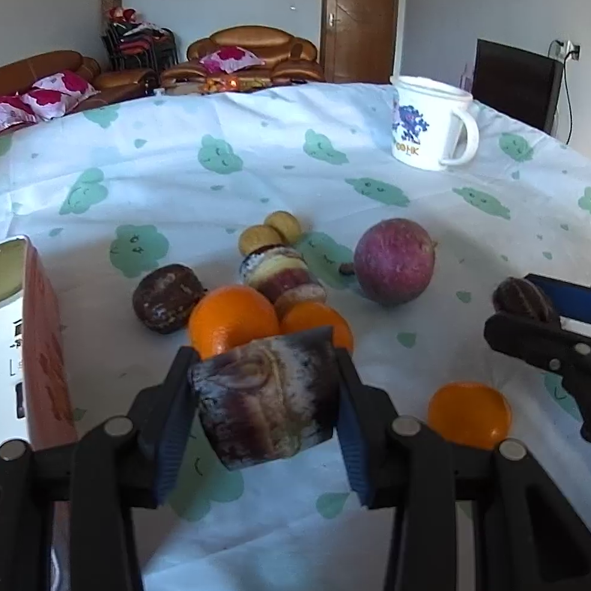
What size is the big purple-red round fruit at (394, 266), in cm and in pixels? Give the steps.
Real span ≈ 5.0 cm
Edge pixels: (394, 218), (394, 306)
Apparent span = 306 - 218 = 88 px
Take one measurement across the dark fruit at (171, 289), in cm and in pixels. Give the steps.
Real span ≈ 4.0 cm
Edge pixels: (147, 328), (186, 266)
Apparent span = √((186 - 147)² + (328 - 266)²) = 73 px
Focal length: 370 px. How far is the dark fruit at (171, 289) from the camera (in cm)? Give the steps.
Distance = focal length · real span / apparent span = 370 · 4.0 / 73 = 20.3 cm
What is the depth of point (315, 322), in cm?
16.4
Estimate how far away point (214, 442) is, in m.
0.090
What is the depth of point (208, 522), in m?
0.116
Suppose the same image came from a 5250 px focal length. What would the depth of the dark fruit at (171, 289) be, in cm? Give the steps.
Distance = focal length · real span / apparent span = 5250 · 4.0 / 73 = 287.7 cm
